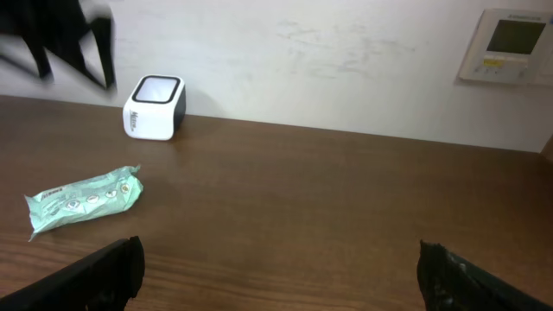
Q: What's the distance between the surface at (518, 94) and the surface at (262, 92)?
(A) 53.3 centimeters (B) 93.5 centimeters
A: A
Q: How far is the surface at (111, 38) from me, looking through this camera?
(A) 12.8 centimeters (B) 18.6 centimeters (C) 27.0 centimeters
A: C
Q: What distance is the surface at (457, 295) from the camera at?
(A) 2.1 centimeters (B) 7.5 centimeters (C) 4.0 centimeters (D) 14.2 centimeters
A: B
